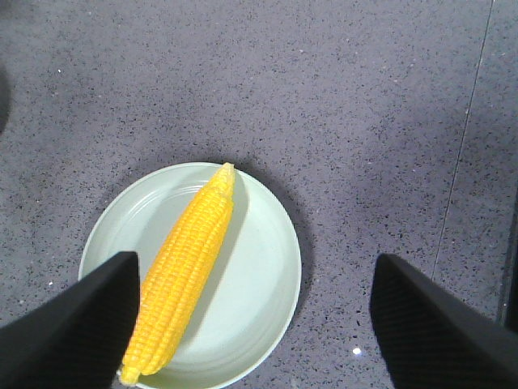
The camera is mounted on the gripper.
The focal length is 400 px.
Would the gripper be described as being to the right of the white plate at (241, 316)? (Y/N) Answer: Y
Is the gripper located right or left of the corn in the camera view? Answer: right
